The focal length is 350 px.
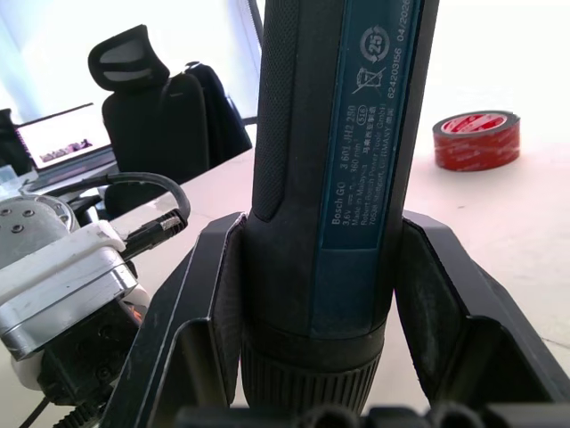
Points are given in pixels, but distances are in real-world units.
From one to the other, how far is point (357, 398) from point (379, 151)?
2.42 inches

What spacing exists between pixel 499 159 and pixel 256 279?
43.3 centimetres

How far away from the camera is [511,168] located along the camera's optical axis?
408 millimetres

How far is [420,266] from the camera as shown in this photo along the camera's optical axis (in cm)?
7.1

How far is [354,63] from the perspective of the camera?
0.204 ft

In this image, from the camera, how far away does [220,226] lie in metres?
0.081

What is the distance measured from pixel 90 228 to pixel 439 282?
0.125m

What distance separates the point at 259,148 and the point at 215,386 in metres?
0.048

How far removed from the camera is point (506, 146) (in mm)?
410

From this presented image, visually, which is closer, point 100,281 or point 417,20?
point 417,20

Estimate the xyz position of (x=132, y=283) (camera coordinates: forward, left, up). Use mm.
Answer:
(126, 55, -26)

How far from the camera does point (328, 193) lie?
2.70 inches

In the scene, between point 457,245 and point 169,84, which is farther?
point 169,84

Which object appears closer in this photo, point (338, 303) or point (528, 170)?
point (338, 303)

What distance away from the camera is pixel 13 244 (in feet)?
0.432

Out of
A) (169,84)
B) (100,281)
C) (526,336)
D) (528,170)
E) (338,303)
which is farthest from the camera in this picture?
(169,84)

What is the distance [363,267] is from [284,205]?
2.2 centimetres

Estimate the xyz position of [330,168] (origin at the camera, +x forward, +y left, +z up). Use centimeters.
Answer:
(6.7, -0.9, 0.8)

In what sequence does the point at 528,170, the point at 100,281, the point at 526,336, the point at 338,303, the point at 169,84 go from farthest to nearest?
the point at 169,84, the point at 528,170, the point at 100,281, the point at 338,303, the point at 526,336

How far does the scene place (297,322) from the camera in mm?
79

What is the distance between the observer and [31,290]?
115 millimetres

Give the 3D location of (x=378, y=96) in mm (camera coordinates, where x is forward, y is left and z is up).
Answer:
(64, -17, 21)
